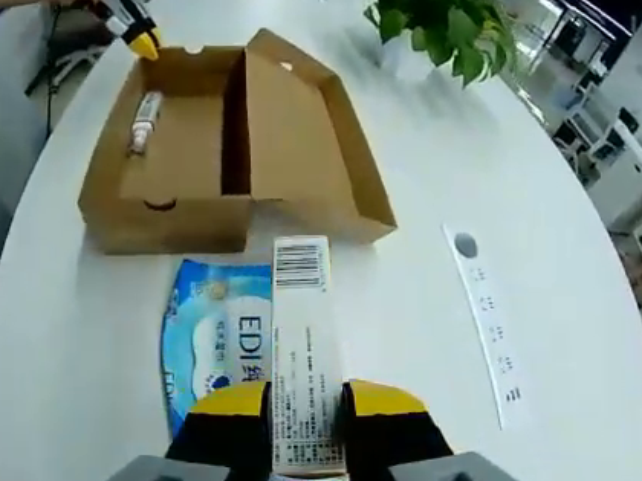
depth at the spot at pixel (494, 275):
0.397 m
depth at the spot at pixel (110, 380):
0.221 m
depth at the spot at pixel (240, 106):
0.365 m
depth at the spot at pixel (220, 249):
0.309 m
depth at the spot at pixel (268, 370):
0.233 m
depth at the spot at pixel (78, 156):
0.333 m
